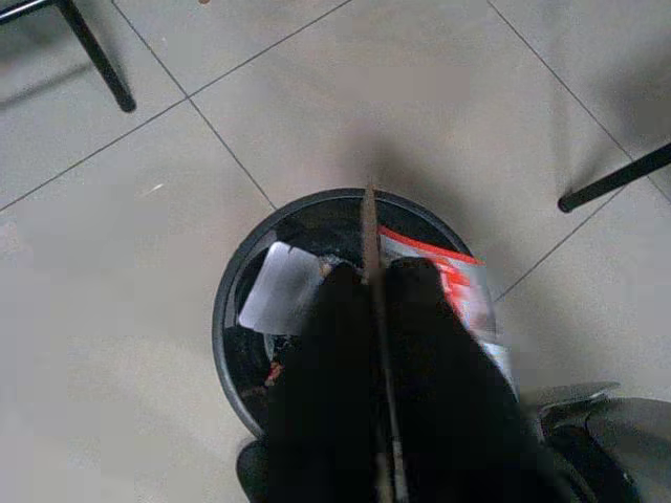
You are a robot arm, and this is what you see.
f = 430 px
Point (142,385) sits 57.5 cm from the camera.
From point (76,117) to point (112,391) it is 40.2 cm.
The depth of point (593,481) is 27.9 cm.
